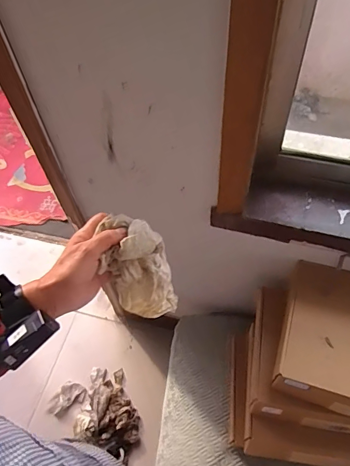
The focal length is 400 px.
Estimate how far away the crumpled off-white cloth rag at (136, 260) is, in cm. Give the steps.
Edges: (120, 214), (146, 318)
Real size ≈ 14.7 cm
Size in pixels = √((146 − 120)² + (318 − 214)²) = 107 px
Depth = focal length × real size / size in pixels = 400 × 14.7 / 107 = 55.0 cm
